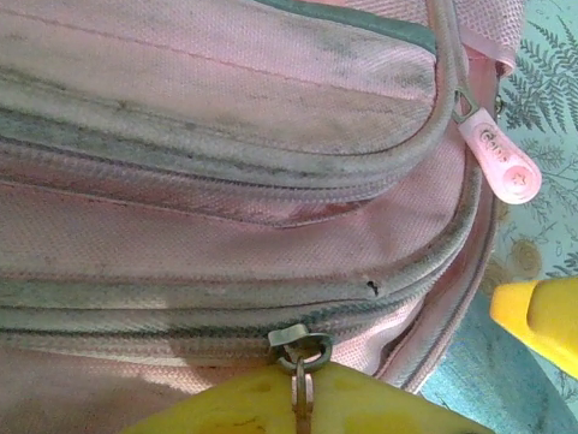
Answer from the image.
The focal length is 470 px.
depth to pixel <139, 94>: 8.4 centimetres
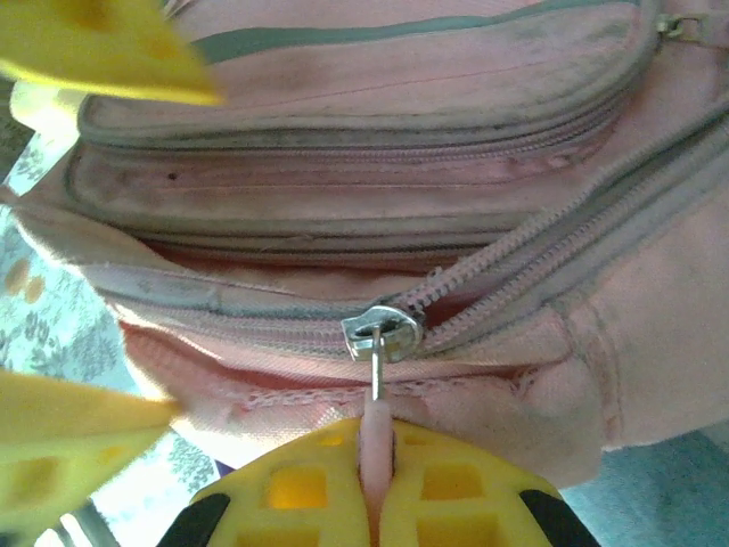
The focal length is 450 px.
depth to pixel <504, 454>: 8.5 centimetres
